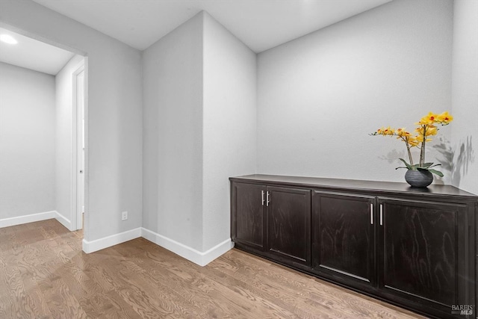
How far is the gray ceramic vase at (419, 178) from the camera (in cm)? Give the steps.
Opposite edges: (404, 177), (433, 177)
Real size: about 22.6 cm
Size in pixels = 433 - 404 = 29 px
Focal length: about 210 px
Distance = focal length * real size / size in pixels = 210 * 22.6 / 29 = 163.7 cm
